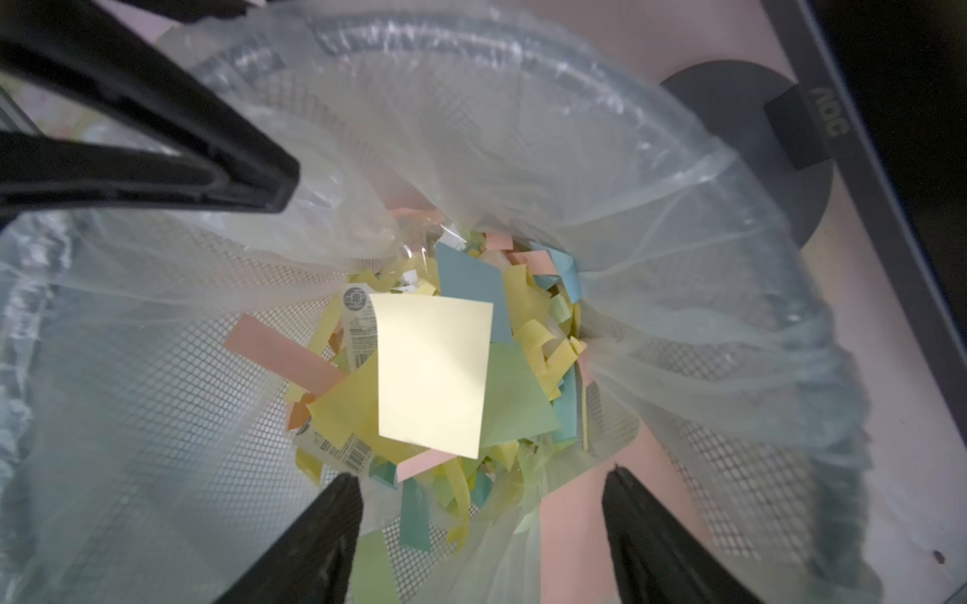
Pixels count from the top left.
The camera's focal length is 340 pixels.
Prompt: Before I go further, how long is the pink note at (253,341)? Answer in mm. Answer in JSON.
Response: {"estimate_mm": 56}

